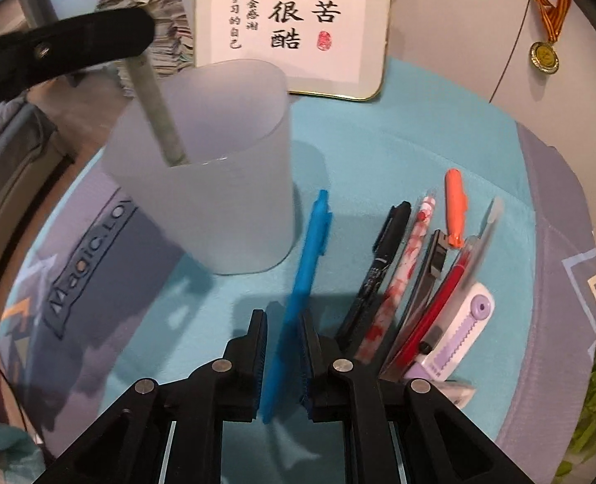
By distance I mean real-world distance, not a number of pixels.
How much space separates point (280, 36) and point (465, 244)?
0.234 m

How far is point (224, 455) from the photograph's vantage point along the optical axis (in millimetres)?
99

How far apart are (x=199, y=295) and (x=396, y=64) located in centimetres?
35.0

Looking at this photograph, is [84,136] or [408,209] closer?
[408,209]

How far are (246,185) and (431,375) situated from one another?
0.412 ft

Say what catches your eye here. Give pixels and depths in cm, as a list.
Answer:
- orange marker (455,213): 15.3 cm
- red pen (439,299): 12.7 cm
- black pen (381,266): 13.9 cm
- frosted cup (211,166): 6.4 cm
- red-patterned pen (401,275): 13.6 cm
- purple correction tape (463,330): 11.6 cm

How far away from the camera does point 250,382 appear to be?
70mm

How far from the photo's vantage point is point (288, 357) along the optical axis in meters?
0.126

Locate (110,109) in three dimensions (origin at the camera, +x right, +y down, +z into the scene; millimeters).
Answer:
(-1199, -882, 1157)

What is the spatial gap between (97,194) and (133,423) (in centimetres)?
21.4

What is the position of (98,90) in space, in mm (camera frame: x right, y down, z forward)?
(-1633, -1298, 1349)

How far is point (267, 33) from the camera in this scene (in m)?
0.181

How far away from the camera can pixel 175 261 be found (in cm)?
15.0

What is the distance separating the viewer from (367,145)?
0.189 m

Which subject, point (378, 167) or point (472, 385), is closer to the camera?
point (472, 385)

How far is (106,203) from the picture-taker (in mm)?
172

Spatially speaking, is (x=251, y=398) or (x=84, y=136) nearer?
(x=251, y=398)

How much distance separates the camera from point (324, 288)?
0.468 feet
